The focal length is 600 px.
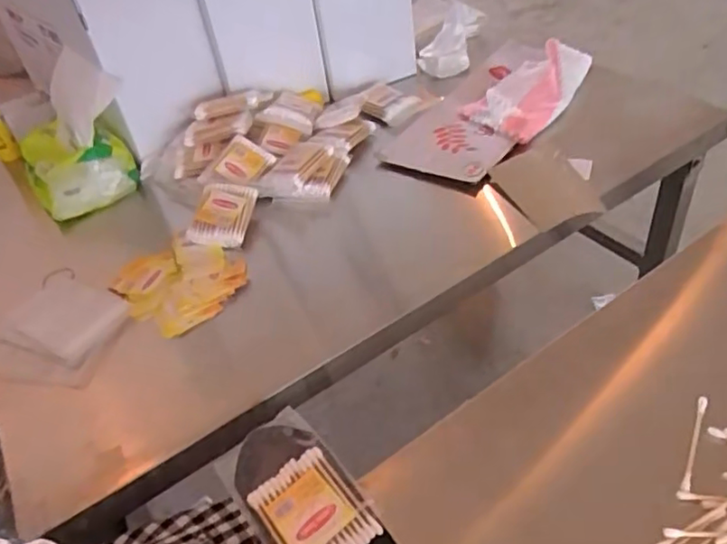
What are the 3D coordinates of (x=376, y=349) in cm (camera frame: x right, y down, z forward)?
(1.1, 6.7, 51.9)

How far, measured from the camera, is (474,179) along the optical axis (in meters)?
0.632

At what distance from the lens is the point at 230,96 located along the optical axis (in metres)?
0.726

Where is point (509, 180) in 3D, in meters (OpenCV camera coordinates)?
(0.157, -0.098, 0.636)

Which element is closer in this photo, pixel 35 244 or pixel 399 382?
pixel 35 244

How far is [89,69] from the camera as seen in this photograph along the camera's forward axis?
0.651 metres

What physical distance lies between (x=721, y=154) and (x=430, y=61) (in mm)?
1150

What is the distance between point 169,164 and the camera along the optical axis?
2.365 ft

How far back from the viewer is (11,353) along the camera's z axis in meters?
0.536

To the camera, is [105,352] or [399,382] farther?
[399,382]

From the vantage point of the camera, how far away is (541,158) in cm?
63.7

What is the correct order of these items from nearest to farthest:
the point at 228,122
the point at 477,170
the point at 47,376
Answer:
1. the point at 47,376
2. the point at 477,170
3. the point at 228,122

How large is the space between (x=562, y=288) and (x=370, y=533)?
74.2cm

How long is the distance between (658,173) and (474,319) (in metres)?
0.465

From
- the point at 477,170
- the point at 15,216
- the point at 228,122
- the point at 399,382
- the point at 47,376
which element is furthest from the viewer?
the point at 399,382

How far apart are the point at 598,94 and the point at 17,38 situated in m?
0.807

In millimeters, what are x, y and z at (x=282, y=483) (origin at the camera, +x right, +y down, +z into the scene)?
(-51, 134, 387)

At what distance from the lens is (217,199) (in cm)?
62.5

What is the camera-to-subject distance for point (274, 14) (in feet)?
2.522

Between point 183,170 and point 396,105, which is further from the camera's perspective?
point 396,105

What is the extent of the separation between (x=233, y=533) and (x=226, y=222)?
302 mm

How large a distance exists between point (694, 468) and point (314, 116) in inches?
21.49

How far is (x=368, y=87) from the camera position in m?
0.792
